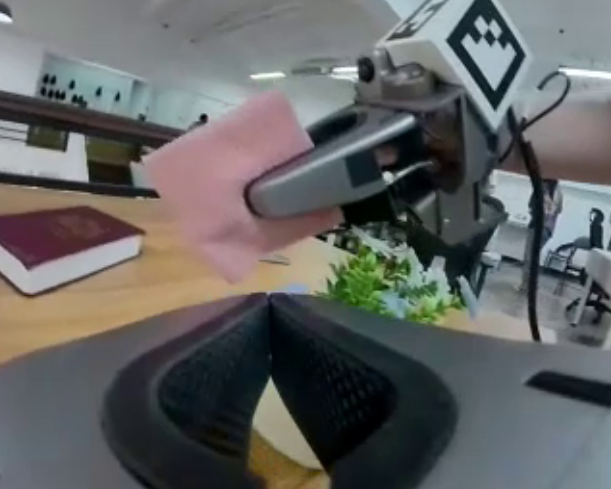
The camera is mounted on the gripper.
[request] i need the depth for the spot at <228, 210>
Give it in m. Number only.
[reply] 0.16
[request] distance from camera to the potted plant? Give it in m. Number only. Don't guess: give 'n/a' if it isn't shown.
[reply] 0.22
